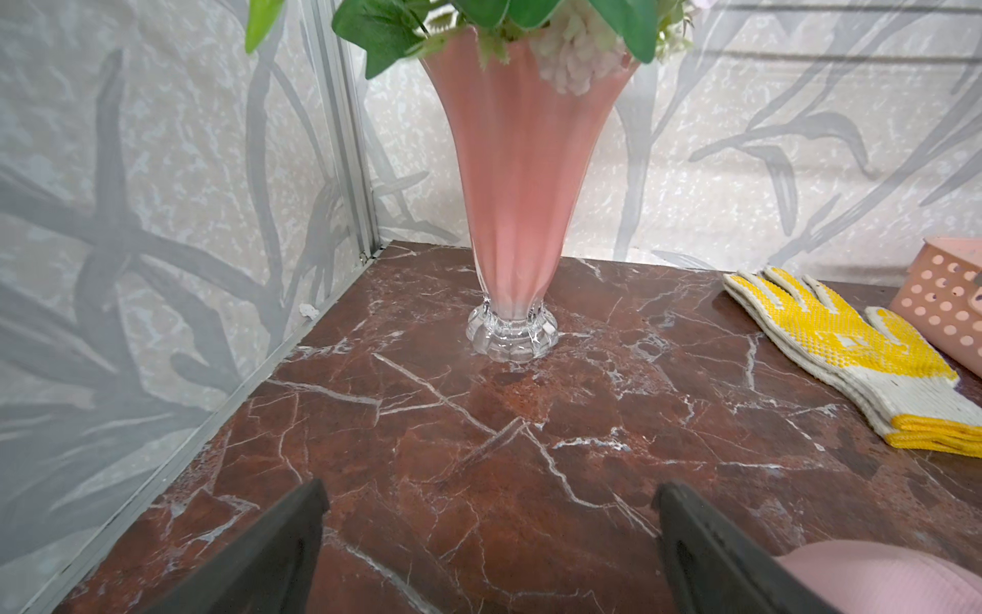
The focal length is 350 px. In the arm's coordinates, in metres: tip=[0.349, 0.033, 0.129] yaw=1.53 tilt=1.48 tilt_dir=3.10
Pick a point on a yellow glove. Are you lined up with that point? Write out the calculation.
Yellow glove: pixel (850, 346)
Going straight down, the gripper lands: below the image
Offset right in the image ≈ 0.341 m
Offset up in the image ≈ 0.201 m
Image right, in the arm's axes = (cos(yaw), sin(yaw)) = (cos(1.53), sin(1.53)) = (0.041, 0.999)
Image up, in the arm's axes = (-sin(yaw), cos(yaw)) = (-0.999, 0.041)
Move = offset right × image right + offset up × image up = 0.341 × (0.041, 0.999) + 0.201 × (-0.999, 0.041) = (-0.187, 0.349) m
Goal = tip + move = (0.349, 0.033) + (-0.187, 0.349) = (0.162, 0.382) m
Distance to move = √((-0.187)² + 0.349²) = 0.396 m
Lined up (within 0.02 m)? 0.396 ≥ 0.02, so no
